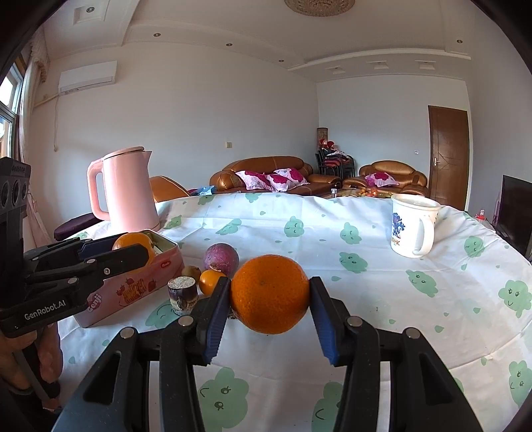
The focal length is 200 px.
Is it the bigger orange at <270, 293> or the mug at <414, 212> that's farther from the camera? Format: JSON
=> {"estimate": "mug"}
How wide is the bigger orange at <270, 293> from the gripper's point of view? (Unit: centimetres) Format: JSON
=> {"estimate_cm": 4.3}
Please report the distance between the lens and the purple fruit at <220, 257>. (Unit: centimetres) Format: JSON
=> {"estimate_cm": 26.6}
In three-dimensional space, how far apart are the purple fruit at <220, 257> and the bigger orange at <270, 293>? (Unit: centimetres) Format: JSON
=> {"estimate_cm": 17.8}
